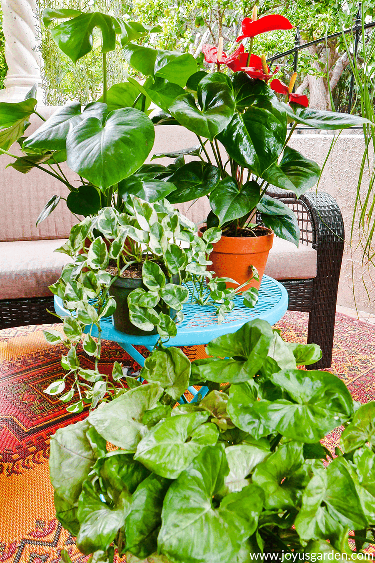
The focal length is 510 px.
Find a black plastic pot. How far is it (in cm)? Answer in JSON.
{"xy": [123, 306], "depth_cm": 107.2}
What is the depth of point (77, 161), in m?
0.926
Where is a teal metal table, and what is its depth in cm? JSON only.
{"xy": [199, 322], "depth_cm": 119.0}
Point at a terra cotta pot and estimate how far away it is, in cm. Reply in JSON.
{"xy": [241, 257], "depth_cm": 125.1}
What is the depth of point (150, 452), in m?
0.659
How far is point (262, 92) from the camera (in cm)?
114.7
